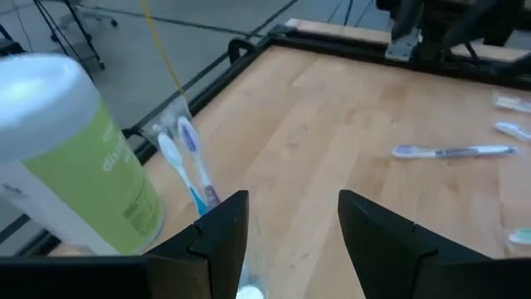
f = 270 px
With the white lid at (48, 91) as the goal, is the required motion of the toothbrush at (168, 149) to the left or to the right in the image? Answer in JSON.
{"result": "left"}
If the robot picked up the toothbrush at (168, 149) and carried it over to the white lid at (48, 91), would it move up or down in the image? Answer in JSON.
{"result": "up"}
